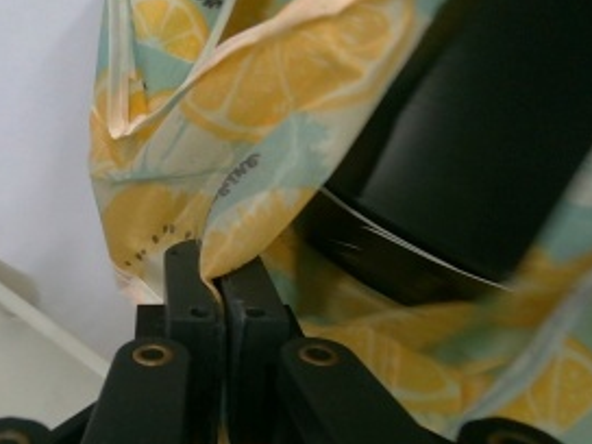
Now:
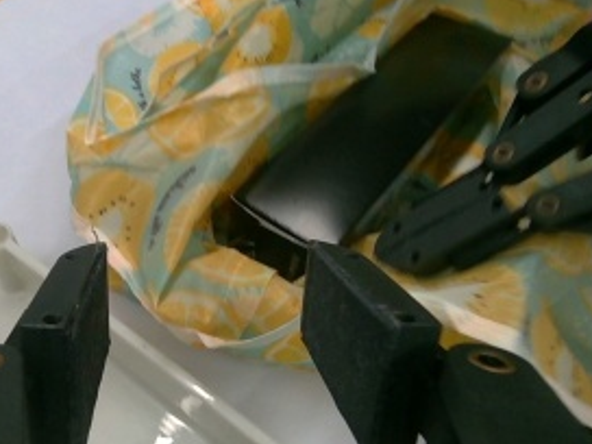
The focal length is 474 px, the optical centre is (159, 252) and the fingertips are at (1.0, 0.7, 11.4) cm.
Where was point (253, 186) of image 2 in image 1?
[369, 175]
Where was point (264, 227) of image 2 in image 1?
[377, 234]
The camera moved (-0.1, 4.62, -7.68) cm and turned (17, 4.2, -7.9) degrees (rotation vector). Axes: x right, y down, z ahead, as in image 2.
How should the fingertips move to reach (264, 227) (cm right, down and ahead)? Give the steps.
Match in image 1: (377, 234)
Lens distortion: small
With the camera's turn undone = (377, 234) rotated by (-17, -4.2, 7.9) degrees = (335, 404)
Disparity in y = 404 - 227 = 177 px
Pixels from centre = 404 - 252 = 152 px
Depth = (focal length × move down - pixels from centre × move ahead) / disparity = (474 × 4.62 - 152 × (-7.68)) / 177 = (2189.88 - (-1167.36)) / 177 = 3357.24 / 177 = 19.0 cm
Right of the camera = (x - centre x) × depth / focal length = (264 - 159) × 19.0 / 474 = 4.2 cm
Down from the camera = (y - centre y) × depth / focal length = (227 - 252) × 19.0 / 474 = -1.0 cm
From the fingertips = (right, down, depth) - fingertips = (4.2, -1.0, 19.0) - (1.0, 0.7, 11.4) = (3.2, -1.7, 7.6) cm
Between the fingers? no
